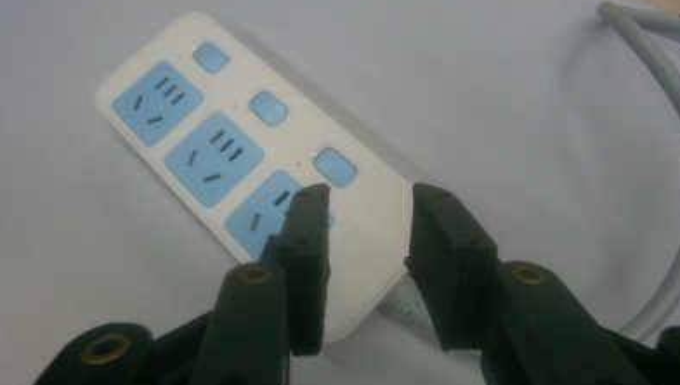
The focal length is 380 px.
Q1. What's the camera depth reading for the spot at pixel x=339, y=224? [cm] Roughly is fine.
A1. 15 cm

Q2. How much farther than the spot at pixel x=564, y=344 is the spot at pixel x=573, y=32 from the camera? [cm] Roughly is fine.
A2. 15 cm

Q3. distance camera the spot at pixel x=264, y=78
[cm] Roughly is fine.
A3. 17 cm

